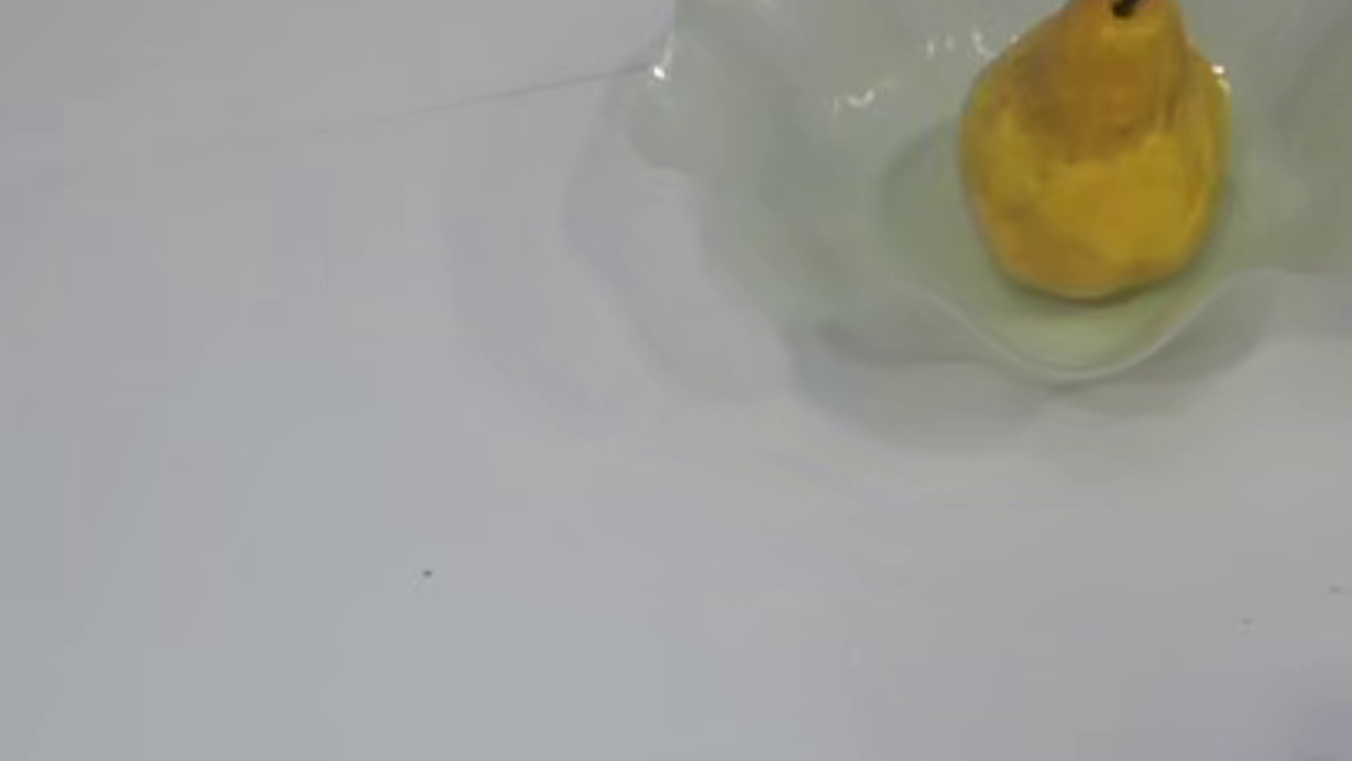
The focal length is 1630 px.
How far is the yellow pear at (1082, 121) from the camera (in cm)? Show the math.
Actual size ≈ 7.0 cm
Endpoints: (1036, 27), (1160, 277)
Size in the image = √((1160 − 1036)² + (277 − 27)²) = 279 px
Depth = focal length × actual size ÷ size in the image = 1630 × 7.0 ÷ 279 = 40.9 cm
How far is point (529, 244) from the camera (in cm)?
48.4
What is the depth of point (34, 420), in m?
0.465
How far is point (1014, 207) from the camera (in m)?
0.416
